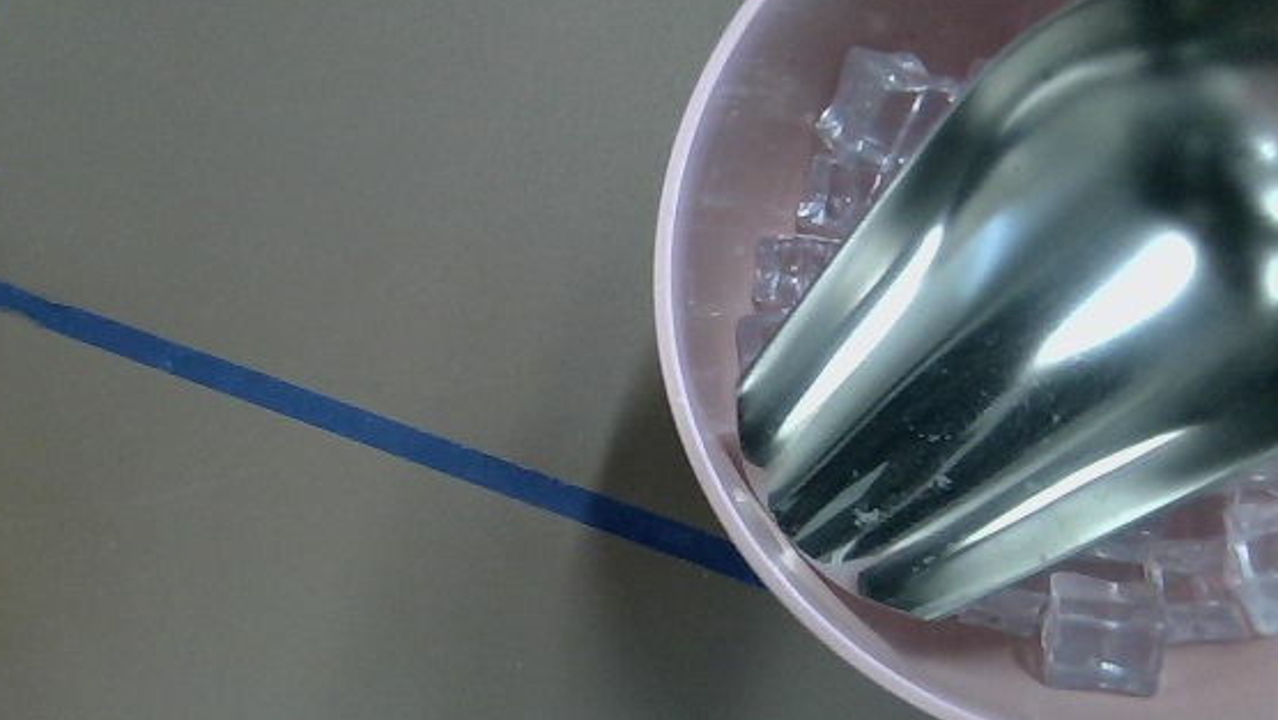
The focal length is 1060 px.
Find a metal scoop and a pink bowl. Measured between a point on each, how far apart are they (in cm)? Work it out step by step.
Metal scoop: pixel (1044, 348), depth ≈ 23.0 cm
Pink bowl: pixel (1221, 716), depth ≈ 22.8 cm
Difference across the image ≈ 8.8 cm
Depth difference = 23.0 - 22.8 = 0.2 cm
Straight-line distance = √(difference across the image² + depth difference²) = √(8.8² + 0.2²) = 8.8 cm
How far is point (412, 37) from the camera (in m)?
0.34
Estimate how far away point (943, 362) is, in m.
0.24
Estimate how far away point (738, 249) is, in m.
0.27
